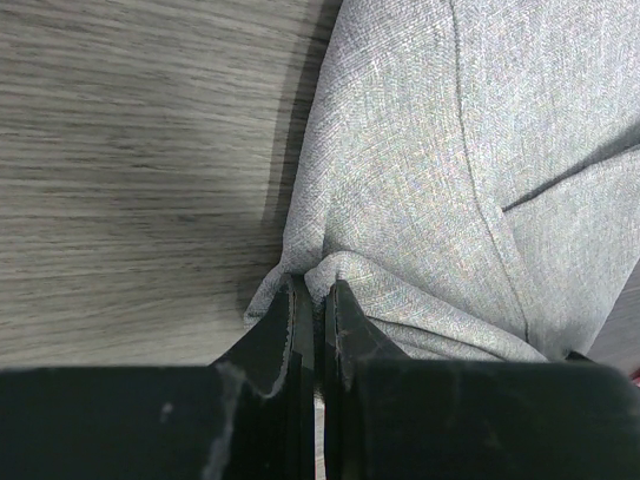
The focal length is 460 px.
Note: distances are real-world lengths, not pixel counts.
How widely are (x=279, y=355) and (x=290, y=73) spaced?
0.083 metres

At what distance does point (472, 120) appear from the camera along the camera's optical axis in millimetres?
160

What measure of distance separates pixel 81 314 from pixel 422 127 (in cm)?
11.8

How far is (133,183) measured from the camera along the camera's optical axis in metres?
0.121

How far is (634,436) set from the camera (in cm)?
3.1

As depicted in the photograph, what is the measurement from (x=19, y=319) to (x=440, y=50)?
0.467 ft

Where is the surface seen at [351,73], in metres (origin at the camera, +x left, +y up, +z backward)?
(-0.009, 0.048, -0.133)

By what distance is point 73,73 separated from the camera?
0.346 ft

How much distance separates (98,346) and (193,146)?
0.064 m

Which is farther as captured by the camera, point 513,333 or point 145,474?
point 513,333

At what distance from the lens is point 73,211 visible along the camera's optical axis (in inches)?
4.60

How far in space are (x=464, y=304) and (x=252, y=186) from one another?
11.0 cm

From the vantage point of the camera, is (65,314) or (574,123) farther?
(574,123)

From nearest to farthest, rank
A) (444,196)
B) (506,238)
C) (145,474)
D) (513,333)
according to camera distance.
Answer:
(145,474) → (444,196) → (506,238) → (513,333)

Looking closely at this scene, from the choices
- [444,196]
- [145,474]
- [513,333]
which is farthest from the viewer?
[513,333]

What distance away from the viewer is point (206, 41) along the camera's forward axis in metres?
0.116

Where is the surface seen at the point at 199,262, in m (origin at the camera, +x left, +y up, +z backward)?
(0.036, -0.007, -0.139)

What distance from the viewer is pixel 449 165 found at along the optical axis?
6.46 inches

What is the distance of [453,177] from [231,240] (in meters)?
0.083

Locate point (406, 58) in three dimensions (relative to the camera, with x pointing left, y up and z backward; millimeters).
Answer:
(-26, 55, -139)

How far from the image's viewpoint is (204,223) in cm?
13.5

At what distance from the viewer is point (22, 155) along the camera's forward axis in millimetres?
107

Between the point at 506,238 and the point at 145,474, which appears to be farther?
the point at 506,238
